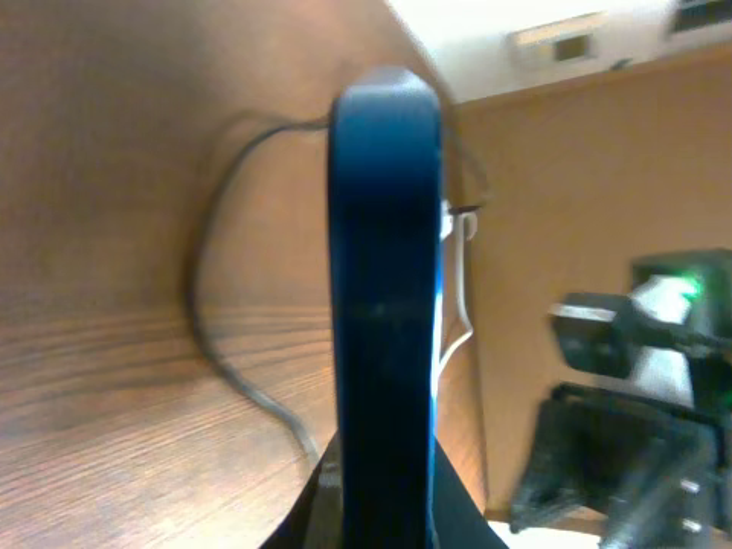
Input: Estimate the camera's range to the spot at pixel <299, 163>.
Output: about 37.9 cm
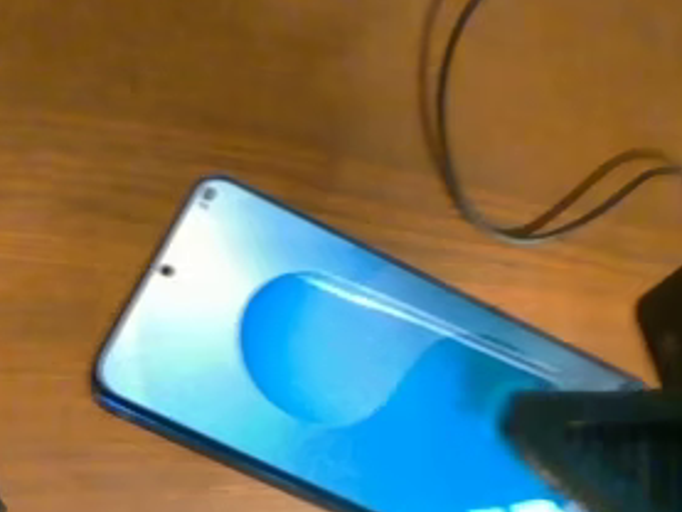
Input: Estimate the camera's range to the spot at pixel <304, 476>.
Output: about 20.0 cm
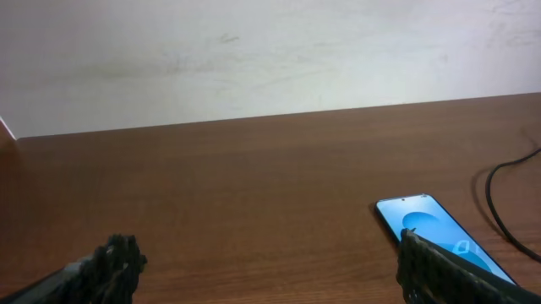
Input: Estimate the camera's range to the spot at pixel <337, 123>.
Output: about 56.0 cm
